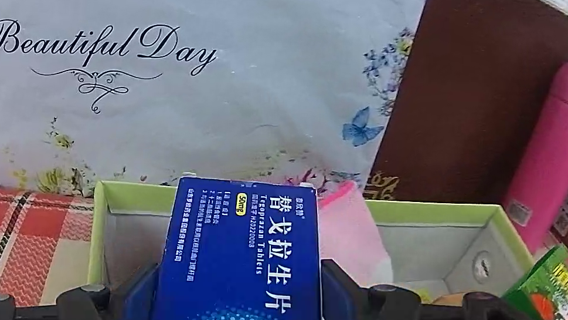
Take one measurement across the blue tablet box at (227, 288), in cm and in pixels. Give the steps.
Physical size ≈ 5.2 cm
Endpoints: (157, 288), (319, 289)
Size in pixels = √((319 - 157)² + (289 - 288)²) = 162 px
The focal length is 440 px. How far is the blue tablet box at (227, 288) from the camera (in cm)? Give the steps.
Distance from the camera = focal length × physical size / size in pixels = 440 × 5.2 / 162 = 14.1 cm
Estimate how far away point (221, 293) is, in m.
0.132
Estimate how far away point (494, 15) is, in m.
0.314
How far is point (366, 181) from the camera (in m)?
0.391
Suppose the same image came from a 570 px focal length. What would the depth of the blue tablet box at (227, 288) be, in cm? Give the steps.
Distance from the camera = focal length × physical size / size in pixels = 570 × 5.2 / 162 = 18.3 cm
